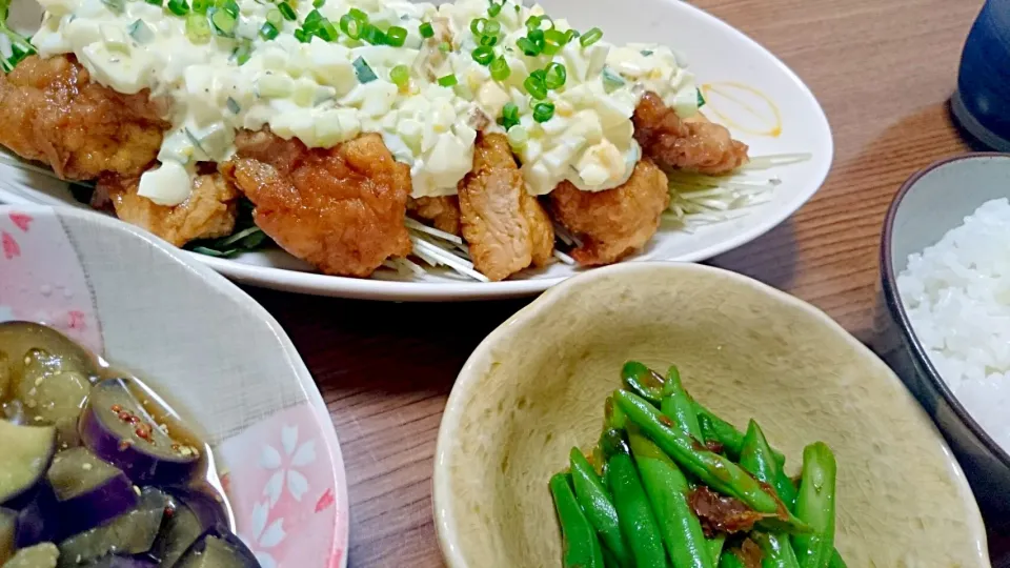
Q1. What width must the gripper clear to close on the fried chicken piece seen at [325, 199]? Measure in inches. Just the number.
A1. 2.3

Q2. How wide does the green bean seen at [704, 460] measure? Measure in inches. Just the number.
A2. 0.3

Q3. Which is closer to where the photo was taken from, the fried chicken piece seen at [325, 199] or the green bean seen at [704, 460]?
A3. green bean

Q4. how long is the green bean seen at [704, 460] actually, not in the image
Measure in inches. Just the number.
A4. 2.5

